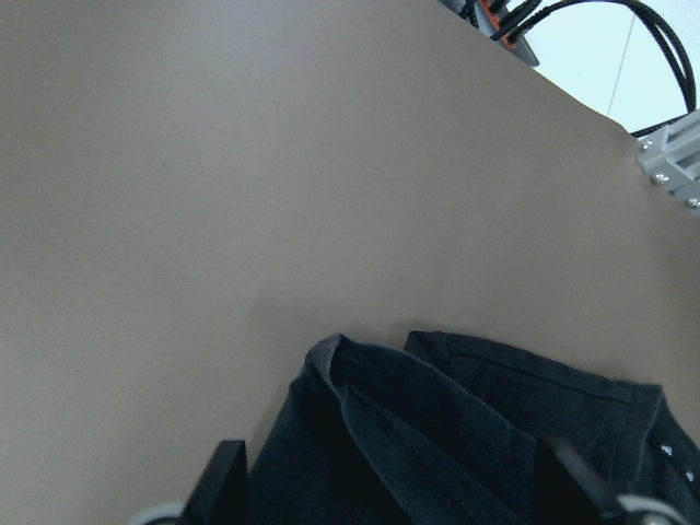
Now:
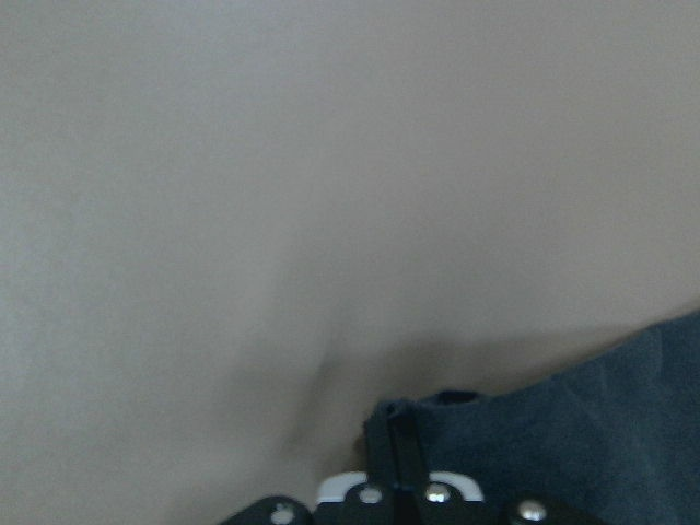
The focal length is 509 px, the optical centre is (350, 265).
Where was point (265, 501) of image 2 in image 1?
on the gripper
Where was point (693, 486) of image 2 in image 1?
out of view
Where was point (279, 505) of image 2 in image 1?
on the gripper
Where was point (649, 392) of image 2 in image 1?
out of view
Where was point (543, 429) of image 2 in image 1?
out of view
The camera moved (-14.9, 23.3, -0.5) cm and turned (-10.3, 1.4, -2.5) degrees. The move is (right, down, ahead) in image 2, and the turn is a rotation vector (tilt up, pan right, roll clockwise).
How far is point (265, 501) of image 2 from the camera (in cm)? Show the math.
Match in image 1: it moves with the camera, so can't triangulate
Depth ≈ 10.4 cm
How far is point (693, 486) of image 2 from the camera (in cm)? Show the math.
Match in image 1: out of view, so can't triangulate
Depth ≈ 21.3 cm
